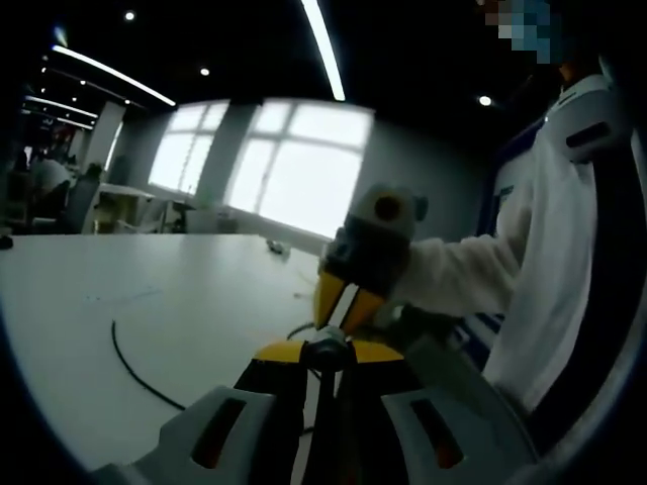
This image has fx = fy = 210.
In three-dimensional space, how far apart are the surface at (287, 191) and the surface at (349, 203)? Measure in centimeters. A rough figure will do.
79

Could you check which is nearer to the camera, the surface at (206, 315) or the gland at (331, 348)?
gland at (331, 348)

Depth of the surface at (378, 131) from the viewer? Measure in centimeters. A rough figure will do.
230

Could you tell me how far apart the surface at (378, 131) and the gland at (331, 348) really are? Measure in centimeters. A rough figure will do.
270

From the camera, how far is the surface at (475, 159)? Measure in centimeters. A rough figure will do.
208

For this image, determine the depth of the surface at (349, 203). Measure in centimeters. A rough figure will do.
247

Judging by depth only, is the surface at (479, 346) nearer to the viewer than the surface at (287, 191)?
yep

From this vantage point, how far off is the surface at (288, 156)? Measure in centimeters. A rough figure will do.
257

